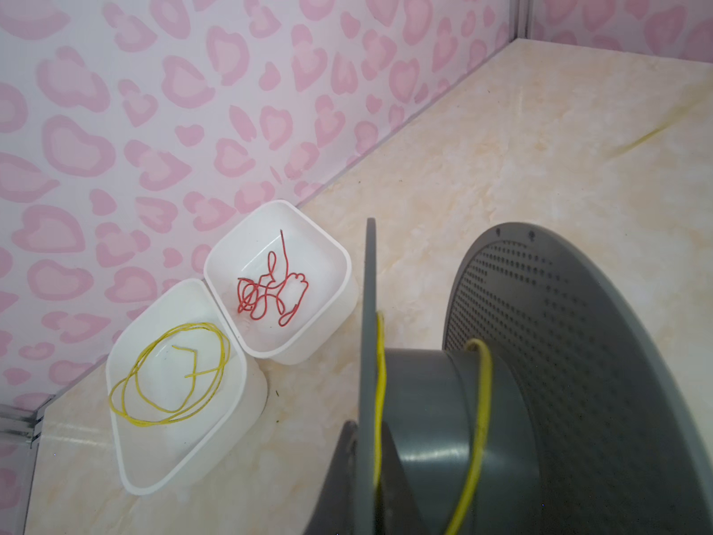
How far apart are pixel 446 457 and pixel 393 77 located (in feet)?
2.021

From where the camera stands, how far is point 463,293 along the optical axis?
17.3 centimetres

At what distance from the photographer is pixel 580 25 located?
567 millimetres

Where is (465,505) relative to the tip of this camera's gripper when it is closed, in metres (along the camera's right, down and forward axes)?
(0.036, 0.024, 0.006)

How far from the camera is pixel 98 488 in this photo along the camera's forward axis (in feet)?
1.297

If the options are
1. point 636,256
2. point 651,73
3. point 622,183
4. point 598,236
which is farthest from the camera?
point 651,73

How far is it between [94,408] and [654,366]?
0.656 meters

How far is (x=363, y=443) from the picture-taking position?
0.066 meters

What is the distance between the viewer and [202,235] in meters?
0.541

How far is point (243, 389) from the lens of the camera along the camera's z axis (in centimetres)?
32.4

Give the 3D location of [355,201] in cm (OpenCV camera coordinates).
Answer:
(-0.2, -10.7, 52.4)

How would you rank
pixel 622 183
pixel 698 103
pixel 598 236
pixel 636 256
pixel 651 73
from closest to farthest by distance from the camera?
pixel 636 256 → pixel 598 236 → pixel 622 183 → pixel 698 103 → pixel 651 73

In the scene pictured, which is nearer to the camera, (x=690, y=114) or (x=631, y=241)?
(x=631, y=241)

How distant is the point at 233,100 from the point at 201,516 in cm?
51.0

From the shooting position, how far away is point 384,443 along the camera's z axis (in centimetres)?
8.0

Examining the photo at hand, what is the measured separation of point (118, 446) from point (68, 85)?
0.400 metres

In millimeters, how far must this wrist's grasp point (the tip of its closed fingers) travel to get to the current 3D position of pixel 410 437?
19

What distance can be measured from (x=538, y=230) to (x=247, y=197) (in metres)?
0.519

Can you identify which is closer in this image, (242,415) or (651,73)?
(242,415)

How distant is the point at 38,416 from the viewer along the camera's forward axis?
0.541 m

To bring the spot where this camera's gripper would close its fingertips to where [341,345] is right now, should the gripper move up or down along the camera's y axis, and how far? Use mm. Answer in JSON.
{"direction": "down", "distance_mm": 42}

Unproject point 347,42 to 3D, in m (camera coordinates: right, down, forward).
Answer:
(-0.015, -0.349, 0.498)

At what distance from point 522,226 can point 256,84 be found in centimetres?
47.7

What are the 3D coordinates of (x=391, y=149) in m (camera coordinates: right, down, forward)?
(0.066, -0.210, 0.569)

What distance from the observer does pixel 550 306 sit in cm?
10.4

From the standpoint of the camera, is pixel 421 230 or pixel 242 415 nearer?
pixel 242 415

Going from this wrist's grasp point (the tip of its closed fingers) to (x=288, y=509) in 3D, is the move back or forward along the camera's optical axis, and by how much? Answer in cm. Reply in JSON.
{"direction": "forward", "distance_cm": 20.9}
